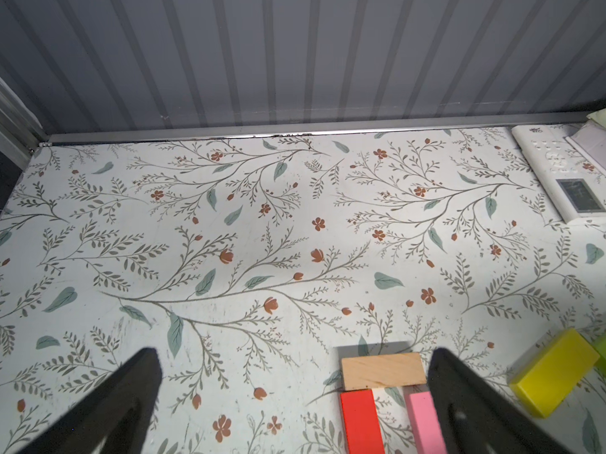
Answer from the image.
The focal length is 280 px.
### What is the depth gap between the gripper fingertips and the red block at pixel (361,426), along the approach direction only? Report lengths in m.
About 0.069 m

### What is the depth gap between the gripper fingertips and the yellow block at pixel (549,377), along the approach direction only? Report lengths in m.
About 0.100 m

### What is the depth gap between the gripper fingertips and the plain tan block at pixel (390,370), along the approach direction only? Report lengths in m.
About 0.103 m

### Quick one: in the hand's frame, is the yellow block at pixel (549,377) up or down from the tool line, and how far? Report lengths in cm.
Down by 16.4 cm

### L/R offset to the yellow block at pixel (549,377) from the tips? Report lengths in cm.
Right by 23.5 cm

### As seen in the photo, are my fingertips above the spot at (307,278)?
No

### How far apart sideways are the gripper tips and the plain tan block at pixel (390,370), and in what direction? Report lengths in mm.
Right by 89 mm

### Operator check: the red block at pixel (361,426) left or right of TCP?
Right

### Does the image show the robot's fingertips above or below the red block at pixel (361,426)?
Above

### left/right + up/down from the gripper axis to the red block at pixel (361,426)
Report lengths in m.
Right by 0.058 m; down by 0.177 m

